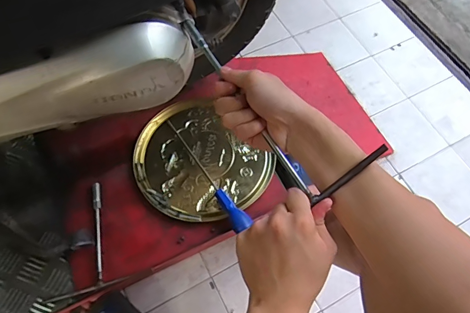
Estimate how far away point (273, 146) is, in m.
0.400
